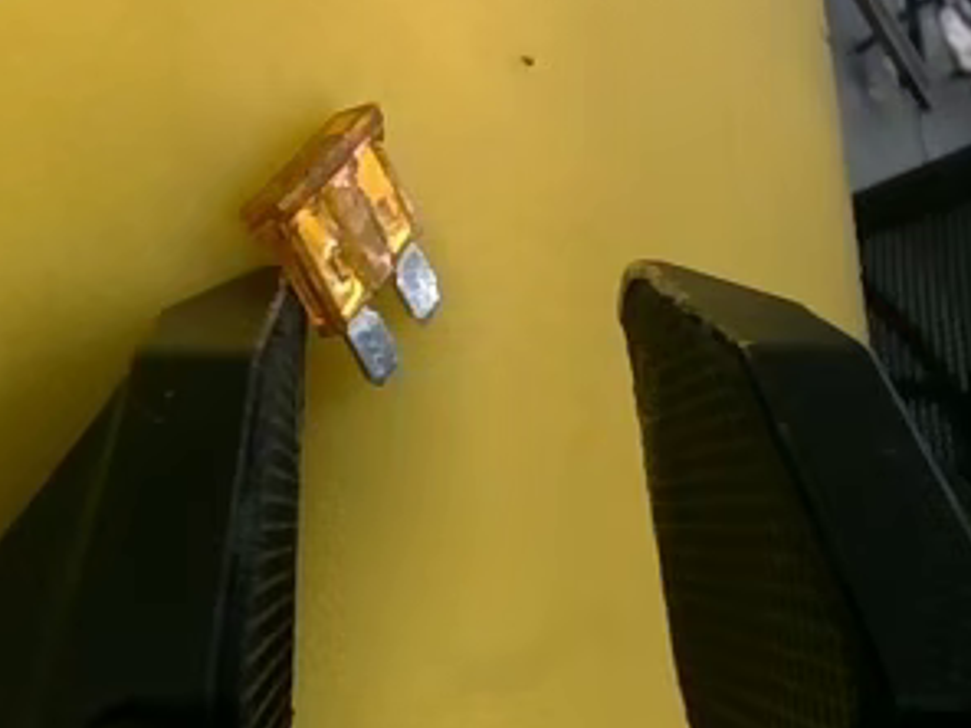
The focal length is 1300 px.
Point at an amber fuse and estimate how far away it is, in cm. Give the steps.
Pixel: (346, 237)
Edges: (301, 147), (416, 319)
Apparent size = √((416 − 301)² + (319 − 147)²) = 207 px
True size ≈ 1.7 cm
Depth = focal length × true size / apparent size = 1300 × 1.7 / 207 = 10.7 cm
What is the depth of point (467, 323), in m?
0.11
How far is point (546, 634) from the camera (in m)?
0.11
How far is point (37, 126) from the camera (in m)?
0.09
